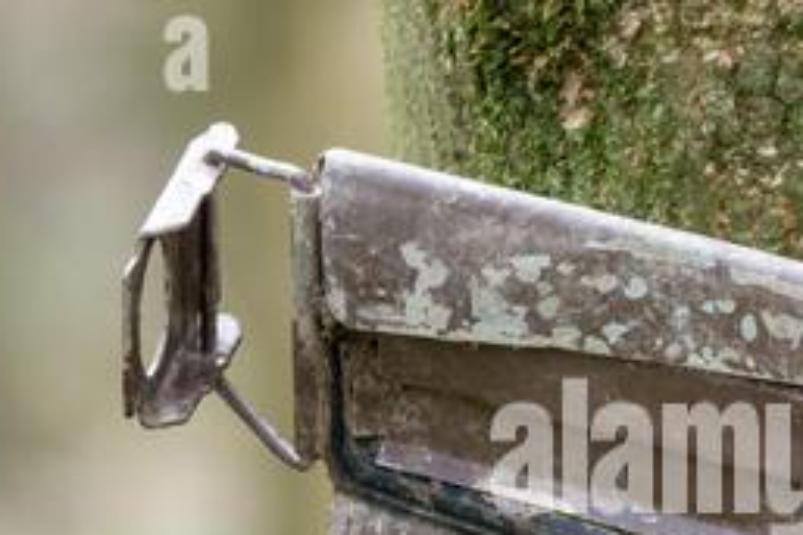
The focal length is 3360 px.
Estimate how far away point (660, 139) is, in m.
0.88
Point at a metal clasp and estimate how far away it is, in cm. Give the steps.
Position in the image: (192, 295)
Opposite edges: (179, 423), (210, 126)
Apparent size = sqrt((210 - 179)^2 + (423 - 126)^2) = 299 px
Real size: about 7.5 cm
Distance from the camera = focal length * real size / apparent size = 3360 * 7.5 / 299 = 84.3 cm
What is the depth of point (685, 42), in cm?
87.5
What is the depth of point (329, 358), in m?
0.85
